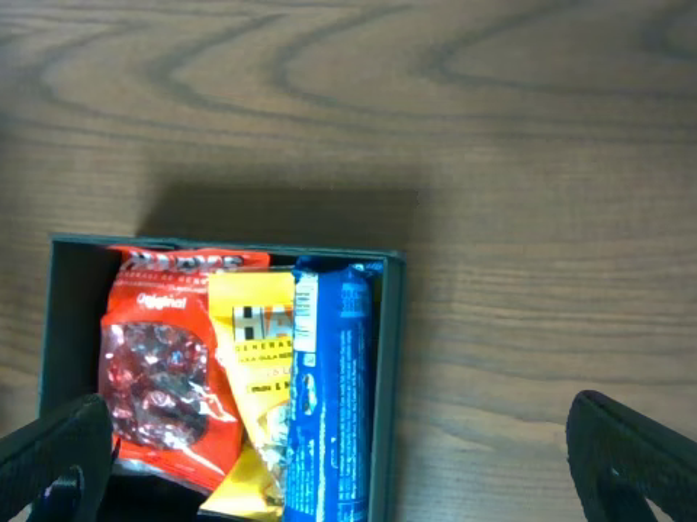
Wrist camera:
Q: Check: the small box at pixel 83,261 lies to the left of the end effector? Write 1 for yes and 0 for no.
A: 1
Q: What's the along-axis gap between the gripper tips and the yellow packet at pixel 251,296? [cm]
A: Approximately 17.1 centimeters.
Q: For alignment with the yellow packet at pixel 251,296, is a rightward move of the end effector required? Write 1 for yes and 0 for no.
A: 0
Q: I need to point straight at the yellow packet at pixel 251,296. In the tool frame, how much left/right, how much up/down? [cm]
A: It's 4.9 centimeters to the left and 6.4 centimeters down in the gripper's frame.
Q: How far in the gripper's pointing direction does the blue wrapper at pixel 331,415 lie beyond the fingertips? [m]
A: Estimated 0.109 meters.
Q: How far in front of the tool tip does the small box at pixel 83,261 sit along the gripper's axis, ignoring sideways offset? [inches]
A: About 7.4 inches, forward only.
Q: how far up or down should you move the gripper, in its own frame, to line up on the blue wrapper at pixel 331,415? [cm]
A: The TCP, moving up or down in the tool frame to center on the blue wrapper at pixel 331,415, needs to go 9.7 centimeters down.
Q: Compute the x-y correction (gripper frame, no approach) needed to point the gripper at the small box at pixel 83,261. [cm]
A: To line the gripper up with the small box at pixel 83,261 in its own frame, it should move 15.4 centimeters to the left and 5.0 centimeters down.
